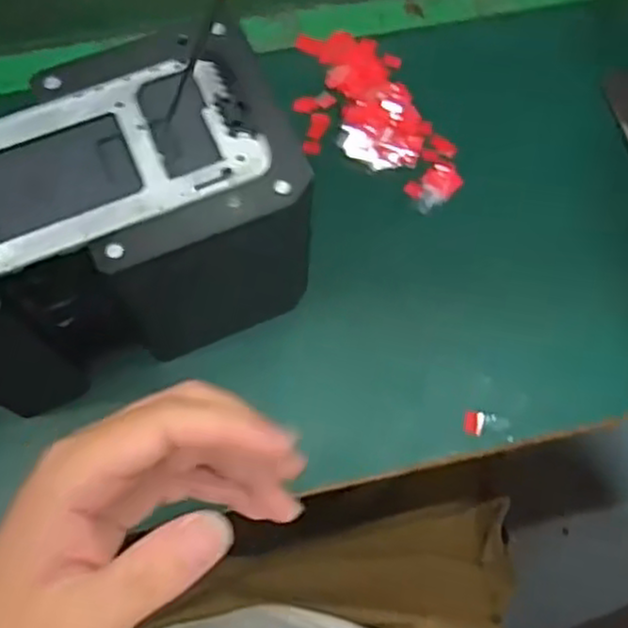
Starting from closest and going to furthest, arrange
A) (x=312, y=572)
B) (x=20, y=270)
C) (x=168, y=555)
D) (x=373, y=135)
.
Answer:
1. (x=168, y=555)
2. (x=20, y=270)
3. (x=373, y=135)
4. (x=312, y=572)

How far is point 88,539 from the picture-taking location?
26.6 cm

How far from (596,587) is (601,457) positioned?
195mm

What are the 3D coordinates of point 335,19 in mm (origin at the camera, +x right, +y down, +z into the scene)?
(17, -227, 541)

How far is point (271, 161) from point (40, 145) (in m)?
0.108

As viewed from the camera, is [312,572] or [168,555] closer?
[168,555]

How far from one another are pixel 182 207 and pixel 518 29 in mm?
353

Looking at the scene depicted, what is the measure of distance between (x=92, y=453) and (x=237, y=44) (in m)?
0.202

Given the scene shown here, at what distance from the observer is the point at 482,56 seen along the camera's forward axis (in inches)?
21.03

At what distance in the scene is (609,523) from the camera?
117.8 centimetres

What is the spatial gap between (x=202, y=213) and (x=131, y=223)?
0.031 m

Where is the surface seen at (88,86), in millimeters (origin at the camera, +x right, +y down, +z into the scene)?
(-108, -109, 337)

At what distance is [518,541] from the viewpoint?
119.6cm

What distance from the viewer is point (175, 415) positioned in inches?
10.44

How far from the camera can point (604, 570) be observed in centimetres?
117.7

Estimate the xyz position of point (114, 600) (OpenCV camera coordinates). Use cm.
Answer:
(-6.5, 9.2, 24.6)

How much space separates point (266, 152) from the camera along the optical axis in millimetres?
329

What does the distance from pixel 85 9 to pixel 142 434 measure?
41.5 centimetres

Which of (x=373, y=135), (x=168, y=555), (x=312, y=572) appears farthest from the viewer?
(x=312, y=572)

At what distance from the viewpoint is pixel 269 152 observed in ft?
1.079

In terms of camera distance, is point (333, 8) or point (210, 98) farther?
point (333, 8)

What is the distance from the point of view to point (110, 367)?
0.447 m

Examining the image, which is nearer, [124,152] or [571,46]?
[124,152]
